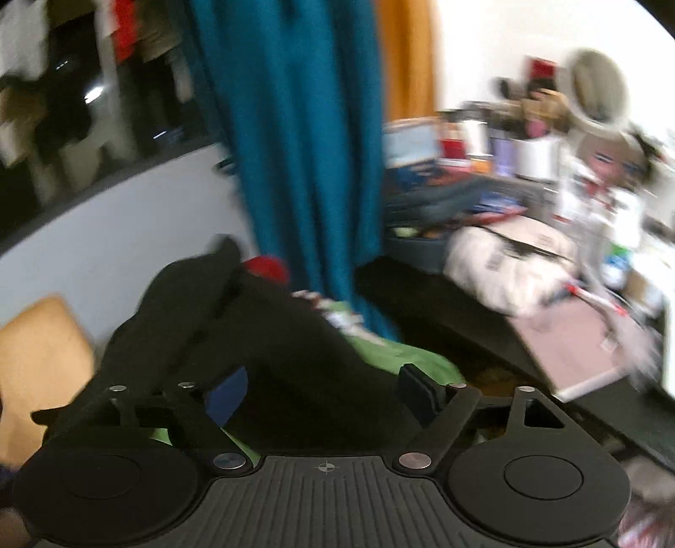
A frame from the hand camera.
**Calculate the distance from pixel (113, 281) to pixel (292, 194). Use cm. Reply in plain English.**
That's roughly 157.4 centimeters.

**Using depth, how far is pixel (552, 375) from pixel (341, 82), in cm? Reply in plain English.**
Best guess: 51.2 centimeters.

**Can you tell if pixel (552, 375) is more than 18 centimeters away from the camera? Return a boolean.**
True

**Please estimate how far pixel (245, 38) lies from pixel (84, 284). Use cm. Reply in plain English.**
Straight line: 171.6 centimeters.

**Which object has the greater depth, pixel (113, 281) or pixel (424, 63)? Reply in plain English.**
I think pixel (113, 281).

**In this picture, how far from the camera is pixel (292, 194), in cm? Reply in plain English.**
Around 50.1 centimeters.

**Find the depth of pixel (245, 38). Use cm. Reply in plain English.**
It's roughly 34.0 centimeters from the lens.

**What depth does the camera see pixel (341, 82) at, in cm? Reply in plain English.**
It's 41.1 centimeters away.

